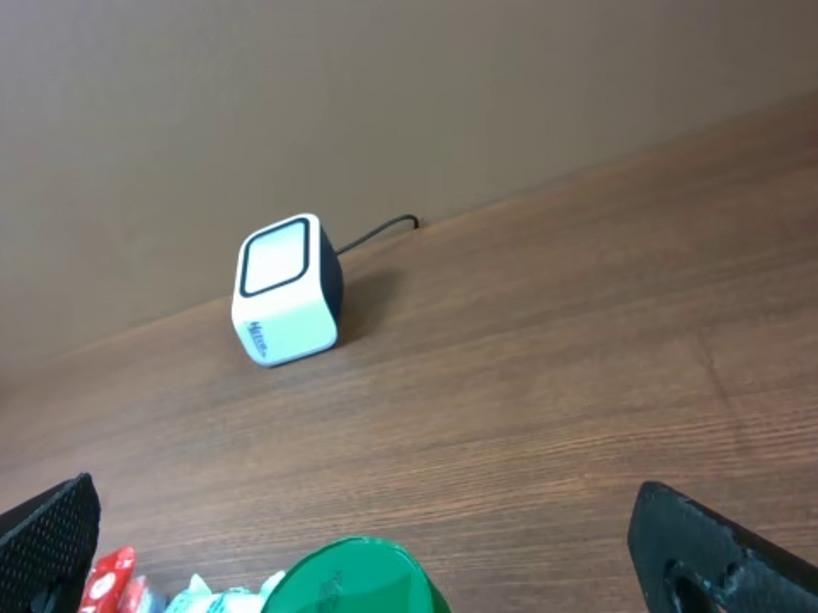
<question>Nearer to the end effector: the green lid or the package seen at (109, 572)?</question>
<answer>green lid</answer>
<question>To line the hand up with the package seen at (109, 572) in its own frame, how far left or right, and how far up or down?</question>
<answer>14.1 cm to the left; 18.8 cm down</answer>
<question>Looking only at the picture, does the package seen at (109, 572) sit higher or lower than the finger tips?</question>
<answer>lower</answer>
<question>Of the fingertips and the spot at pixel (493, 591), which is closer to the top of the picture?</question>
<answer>the fingertips</answer>
